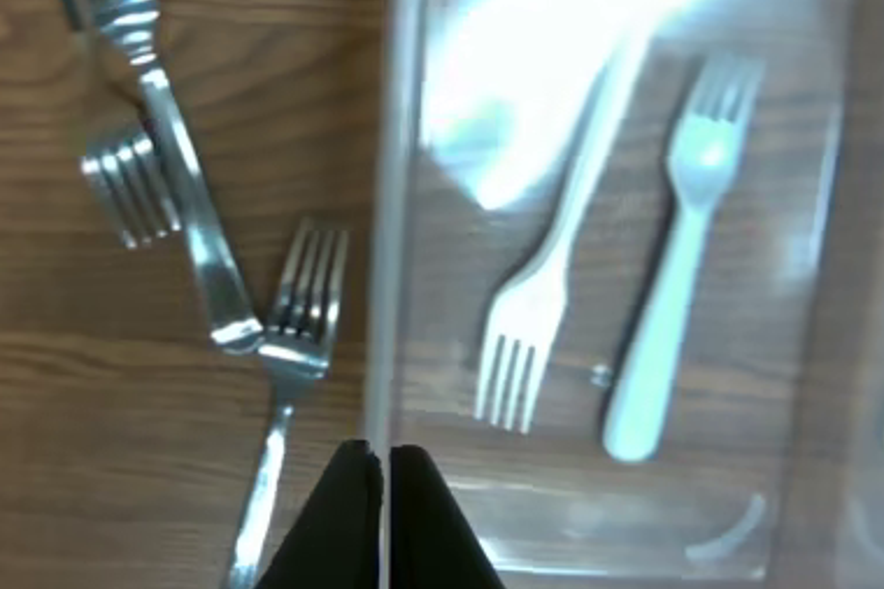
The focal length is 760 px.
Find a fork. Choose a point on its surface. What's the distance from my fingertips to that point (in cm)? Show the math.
Where the fingertips would meet: at (378, 472), depth ≈ 9.5 cm
Fork: at (713, 124), depth ≈ 28.9 cm
Ahead = object depth - fingertip depth = 28.9 - 9.5 = 19.4 cm
Right of the fingertips ≈ 12.6 cm
Down from the fingertips ≈ -6.5 cm
Straight-line distance = √(ahead² + right² + down²) = √(19.4² + 12.6² + (-6.5)²) = 24.0 cm
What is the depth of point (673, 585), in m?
0.316
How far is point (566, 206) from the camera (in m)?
0.294
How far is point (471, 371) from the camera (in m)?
0.302
